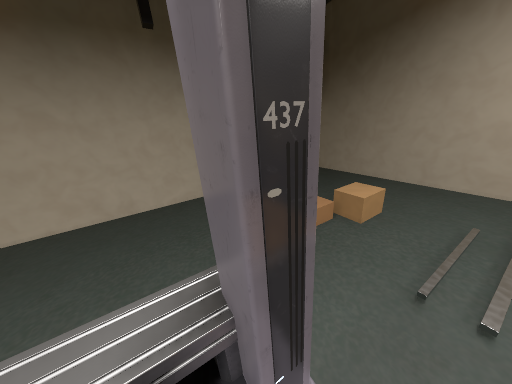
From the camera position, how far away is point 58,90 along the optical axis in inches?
109.35

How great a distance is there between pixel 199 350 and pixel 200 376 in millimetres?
121

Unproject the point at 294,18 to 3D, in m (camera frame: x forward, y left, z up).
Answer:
(0.107, -0.023, 0.103)

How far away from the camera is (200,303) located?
10.16 inches

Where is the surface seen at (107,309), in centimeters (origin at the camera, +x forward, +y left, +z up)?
(170.9, 140.9, -111.5)

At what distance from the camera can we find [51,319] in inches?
65.25

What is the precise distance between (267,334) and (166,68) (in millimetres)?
4397

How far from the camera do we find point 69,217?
10.587 ft

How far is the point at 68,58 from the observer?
9.012 feet

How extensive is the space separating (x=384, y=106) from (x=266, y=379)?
5494mm

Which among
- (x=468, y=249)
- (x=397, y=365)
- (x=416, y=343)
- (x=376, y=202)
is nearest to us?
(x=397, y=365)

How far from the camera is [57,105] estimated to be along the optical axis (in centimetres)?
281.2

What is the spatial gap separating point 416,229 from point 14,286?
16.637 feet

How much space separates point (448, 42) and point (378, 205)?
321.4 centimetres

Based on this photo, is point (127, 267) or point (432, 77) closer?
point (127, 267)

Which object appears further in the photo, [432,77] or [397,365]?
[432,77]

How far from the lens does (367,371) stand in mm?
1148

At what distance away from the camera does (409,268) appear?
6.177 feet

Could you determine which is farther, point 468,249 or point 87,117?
point 87,117

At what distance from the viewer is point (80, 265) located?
7.681 feet

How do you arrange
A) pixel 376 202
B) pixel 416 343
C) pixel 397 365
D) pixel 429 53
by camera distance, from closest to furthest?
pixel 397 365 → pixel 416 343 → pixel 376 202 → pixel 429 53

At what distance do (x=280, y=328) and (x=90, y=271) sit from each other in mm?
3018

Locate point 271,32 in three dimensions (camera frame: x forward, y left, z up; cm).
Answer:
(10.2, -0.9, 9.0)
